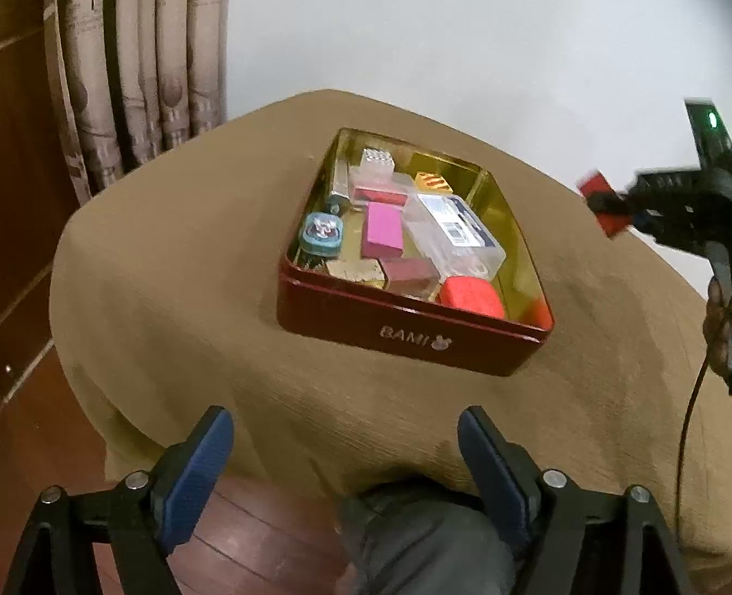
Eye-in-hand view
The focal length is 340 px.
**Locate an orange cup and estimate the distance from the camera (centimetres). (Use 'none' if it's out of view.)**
none

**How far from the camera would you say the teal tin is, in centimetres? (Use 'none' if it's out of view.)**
I'd say 24.1 cm.

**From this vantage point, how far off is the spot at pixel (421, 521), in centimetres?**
The spot at pixel (421, 521) sits about 19.0 cm away.

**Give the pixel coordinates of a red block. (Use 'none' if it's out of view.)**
(472, 295)

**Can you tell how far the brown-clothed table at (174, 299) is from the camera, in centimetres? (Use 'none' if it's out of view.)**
Around 21.0 cm.

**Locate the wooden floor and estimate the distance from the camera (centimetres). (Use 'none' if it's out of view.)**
(251, 550), 50.4 cm

